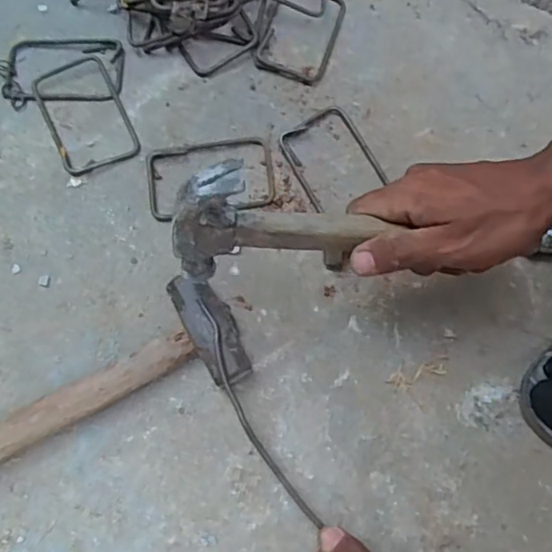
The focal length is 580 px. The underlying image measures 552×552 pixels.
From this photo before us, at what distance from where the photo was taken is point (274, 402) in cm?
47.4

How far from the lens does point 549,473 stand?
45.4 cm

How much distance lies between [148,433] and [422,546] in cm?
22.8

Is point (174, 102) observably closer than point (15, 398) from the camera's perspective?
No

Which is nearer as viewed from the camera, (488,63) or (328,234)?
(328,234)

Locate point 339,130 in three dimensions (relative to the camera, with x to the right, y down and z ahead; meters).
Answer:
(0.061, -0.139, 0.550)

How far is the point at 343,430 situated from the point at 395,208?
19.2cm

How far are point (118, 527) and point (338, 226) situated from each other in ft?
0.941

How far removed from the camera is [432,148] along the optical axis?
21.46 inches

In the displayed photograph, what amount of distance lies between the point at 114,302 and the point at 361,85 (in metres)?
0.314

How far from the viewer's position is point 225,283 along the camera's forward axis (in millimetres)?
506

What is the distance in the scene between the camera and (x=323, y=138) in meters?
0.550

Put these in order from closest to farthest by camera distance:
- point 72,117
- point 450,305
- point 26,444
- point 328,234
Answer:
point 328,234 → point 26,444 → point 450,305 → point 72,117

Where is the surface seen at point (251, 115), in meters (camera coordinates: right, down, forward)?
(-0.024, -0.156, 0.562)

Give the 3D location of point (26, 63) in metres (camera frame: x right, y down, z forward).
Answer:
(-0.245, -0.208, 0.567)

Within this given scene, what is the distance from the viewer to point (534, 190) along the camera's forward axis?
1.119 ft

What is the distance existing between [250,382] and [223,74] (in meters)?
0.299

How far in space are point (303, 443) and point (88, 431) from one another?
0.571 feet

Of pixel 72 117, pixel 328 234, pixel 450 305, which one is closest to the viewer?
pixel 328 234

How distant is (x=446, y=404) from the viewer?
18.45 inches

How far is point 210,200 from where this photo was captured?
342 mm

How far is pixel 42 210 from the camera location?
52.4 cm

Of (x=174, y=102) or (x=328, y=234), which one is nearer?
(x=328, y=234)
